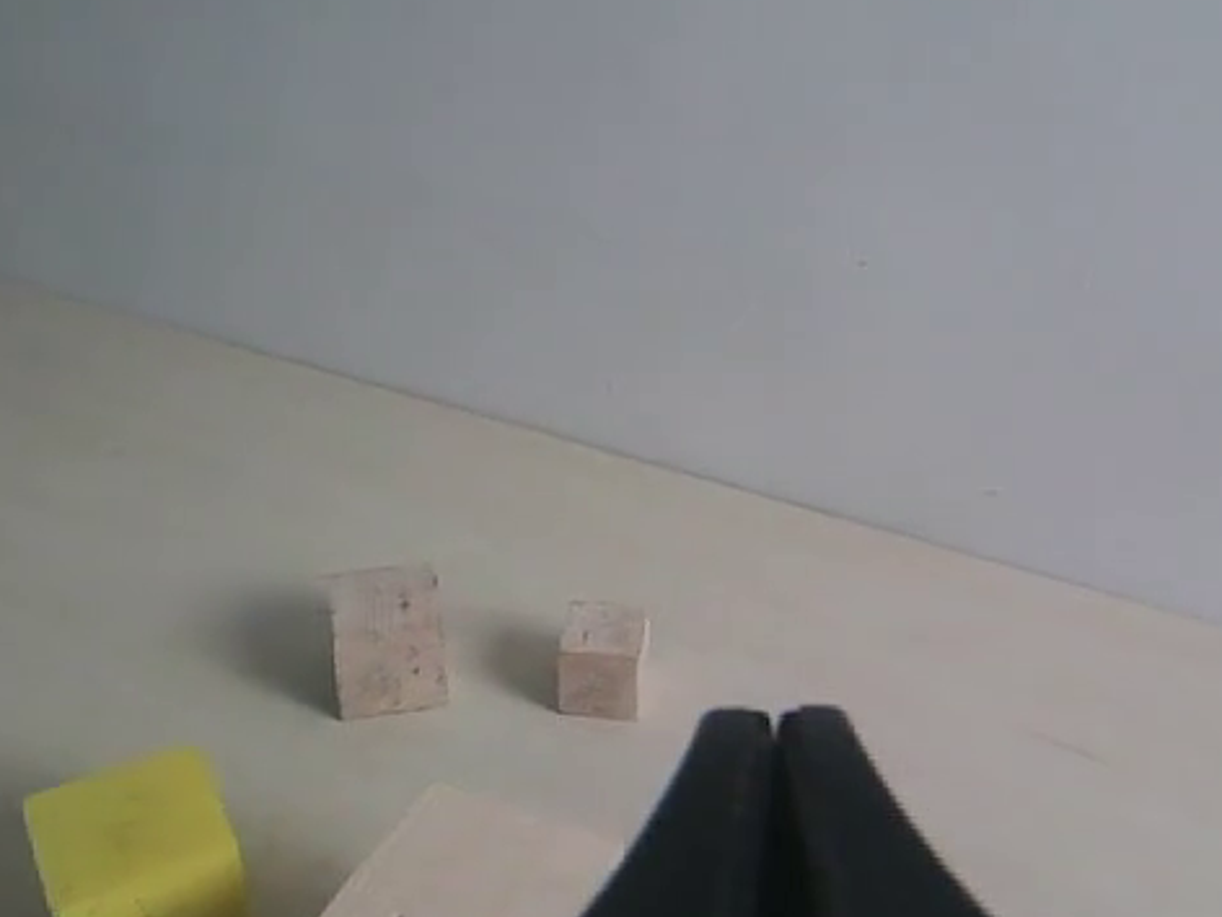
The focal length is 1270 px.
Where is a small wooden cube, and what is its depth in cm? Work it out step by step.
Position in the image: (387, 612)
Endpoints: (379, 568), (394, 709)
Apparent size = √((394 − 379)² + (709 − 568)²) = 142 px
Actual size ≈ 6.8 cm
Distance from the camera = focal length × actual size / apparent size = 1270 × 6.8 / 142 = 60.8 cm
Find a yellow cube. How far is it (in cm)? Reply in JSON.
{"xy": [133, 840], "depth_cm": 45.8}
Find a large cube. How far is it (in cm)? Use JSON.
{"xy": [462, 900], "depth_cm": 42.5}
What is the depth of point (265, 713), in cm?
60.6
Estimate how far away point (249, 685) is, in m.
0.62
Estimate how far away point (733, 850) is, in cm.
9.0
